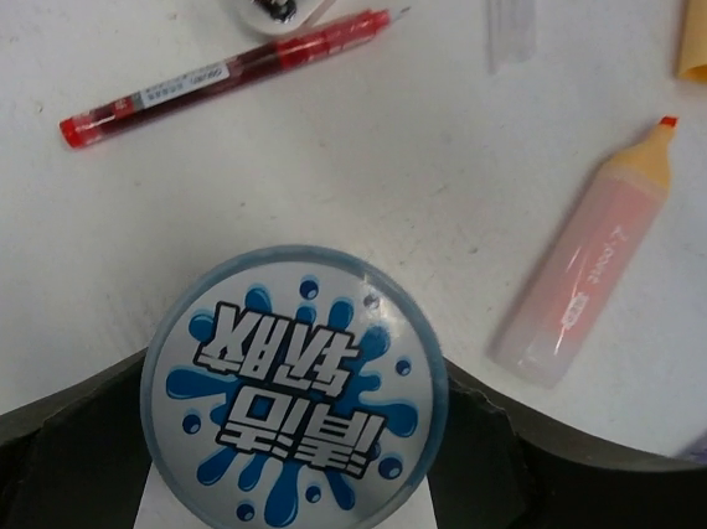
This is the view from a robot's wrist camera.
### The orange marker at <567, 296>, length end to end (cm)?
10.3 cm.

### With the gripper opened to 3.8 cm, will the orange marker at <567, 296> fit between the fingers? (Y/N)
Y.

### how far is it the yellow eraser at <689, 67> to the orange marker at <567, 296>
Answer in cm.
9.2 cm.

